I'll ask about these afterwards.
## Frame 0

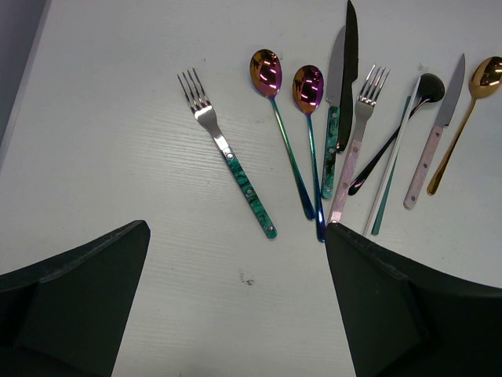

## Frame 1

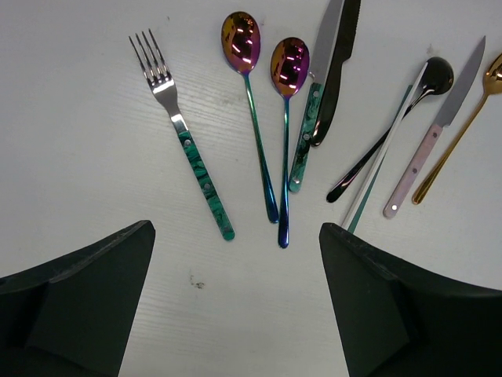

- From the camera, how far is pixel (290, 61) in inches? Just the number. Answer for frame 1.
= 11.4
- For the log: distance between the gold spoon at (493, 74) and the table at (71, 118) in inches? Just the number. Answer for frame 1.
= 17.5
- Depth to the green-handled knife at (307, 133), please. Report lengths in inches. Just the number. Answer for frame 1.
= 12.2
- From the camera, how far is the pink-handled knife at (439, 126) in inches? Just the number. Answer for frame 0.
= 15.2
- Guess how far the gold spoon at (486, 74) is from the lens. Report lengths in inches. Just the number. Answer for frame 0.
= 15.3
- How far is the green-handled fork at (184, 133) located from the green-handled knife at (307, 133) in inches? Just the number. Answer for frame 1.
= 4.8
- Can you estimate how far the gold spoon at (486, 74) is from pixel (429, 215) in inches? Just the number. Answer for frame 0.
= 7.9
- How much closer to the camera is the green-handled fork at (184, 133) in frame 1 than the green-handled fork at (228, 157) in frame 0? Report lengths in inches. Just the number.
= 2.1
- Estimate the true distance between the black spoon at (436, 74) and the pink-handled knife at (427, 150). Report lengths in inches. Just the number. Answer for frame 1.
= 3.2
